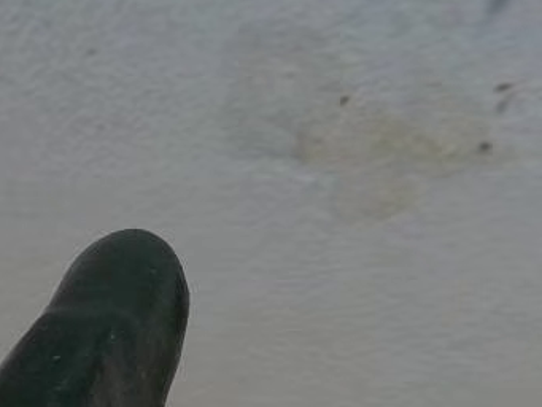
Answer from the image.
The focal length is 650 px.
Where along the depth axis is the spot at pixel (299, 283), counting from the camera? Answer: The depth is 32.6 cm.
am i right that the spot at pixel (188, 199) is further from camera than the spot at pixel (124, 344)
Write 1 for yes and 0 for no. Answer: 1
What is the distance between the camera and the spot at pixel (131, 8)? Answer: Around 26.7 cm.
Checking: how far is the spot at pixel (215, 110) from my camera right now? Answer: Approximately 28.6 cm.
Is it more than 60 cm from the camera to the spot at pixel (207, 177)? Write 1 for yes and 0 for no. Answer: 0
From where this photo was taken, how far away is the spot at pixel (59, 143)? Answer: The depth is 28.4 cm.
